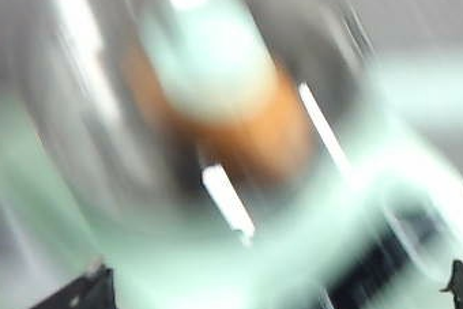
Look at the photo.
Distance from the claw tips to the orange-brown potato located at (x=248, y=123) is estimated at 162 millimeters.
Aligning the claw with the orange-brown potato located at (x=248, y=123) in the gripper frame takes 18 millimeters to the left and 22 millimeters down.
